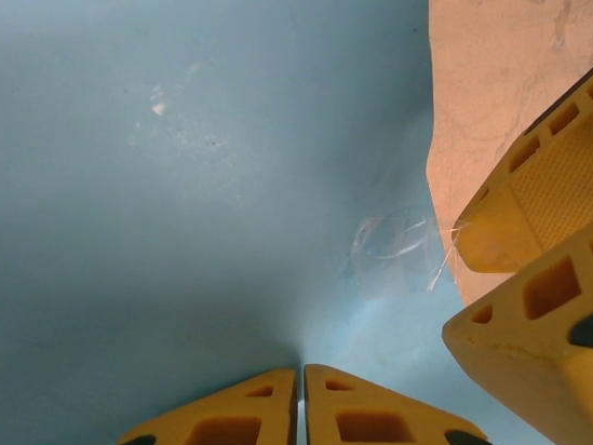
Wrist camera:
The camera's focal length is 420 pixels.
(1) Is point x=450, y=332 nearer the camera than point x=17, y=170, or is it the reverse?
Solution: Point x=17, y=170
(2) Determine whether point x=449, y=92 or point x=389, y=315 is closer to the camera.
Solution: Point x=389, y=315
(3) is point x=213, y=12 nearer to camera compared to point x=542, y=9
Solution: Yes
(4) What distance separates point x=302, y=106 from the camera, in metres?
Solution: 0.080 metres
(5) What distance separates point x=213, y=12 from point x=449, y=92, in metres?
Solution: 0.199 metres
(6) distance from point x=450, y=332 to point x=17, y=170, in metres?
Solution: 0.079 metres
